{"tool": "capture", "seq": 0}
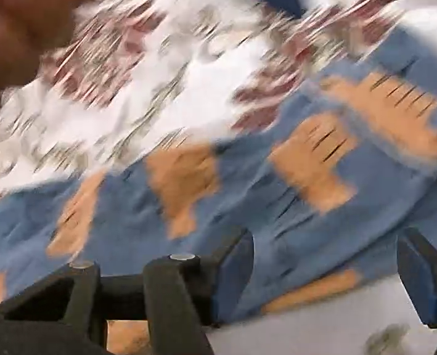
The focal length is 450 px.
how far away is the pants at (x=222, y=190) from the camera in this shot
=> 0.269 metres
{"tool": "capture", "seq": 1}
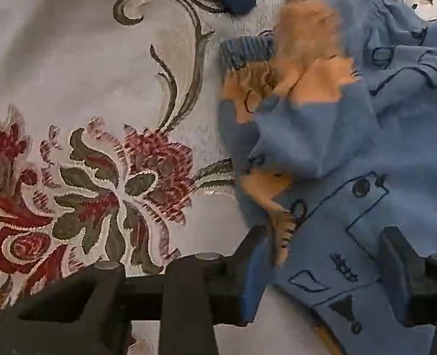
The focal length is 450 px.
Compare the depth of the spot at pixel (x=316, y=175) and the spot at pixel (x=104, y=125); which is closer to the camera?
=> the spot at pixel (x=316, y=175)
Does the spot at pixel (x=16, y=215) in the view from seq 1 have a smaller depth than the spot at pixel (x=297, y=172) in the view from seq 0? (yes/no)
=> yes
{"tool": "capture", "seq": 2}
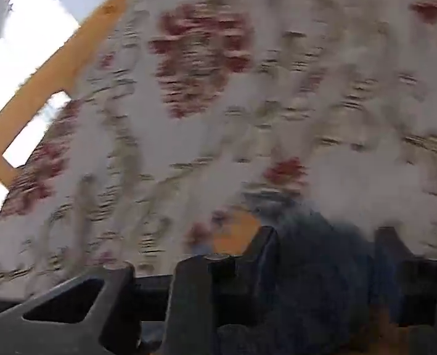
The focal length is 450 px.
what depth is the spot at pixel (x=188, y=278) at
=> 0.090 metres
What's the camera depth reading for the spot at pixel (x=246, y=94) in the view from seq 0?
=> 0.355 metres
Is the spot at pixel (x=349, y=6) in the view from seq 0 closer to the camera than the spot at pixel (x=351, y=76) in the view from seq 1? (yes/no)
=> no
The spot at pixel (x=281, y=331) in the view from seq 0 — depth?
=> 0.183 metres
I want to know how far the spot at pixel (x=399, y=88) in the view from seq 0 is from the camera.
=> 0.241 metres
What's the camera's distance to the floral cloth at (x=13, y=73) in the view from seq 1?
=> 0.183 metres
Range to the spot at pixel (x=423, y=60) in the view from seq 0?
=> 0.231 metres
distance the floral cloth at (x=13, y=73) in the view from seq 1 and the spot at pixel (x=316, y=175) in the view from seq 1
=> 0.133 metres
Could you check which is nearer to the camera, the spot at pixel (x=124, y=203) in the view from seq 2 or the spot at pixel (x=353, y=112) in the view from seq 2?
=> the spot at pixel (x=353, y=112) in the view from seq 2
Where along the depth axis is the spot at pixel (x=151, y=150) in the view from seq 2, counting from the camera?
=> 0.531 metres
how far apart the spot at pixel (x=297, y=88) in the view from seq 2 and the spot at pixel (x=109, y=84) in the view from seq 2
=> 0.294 metres
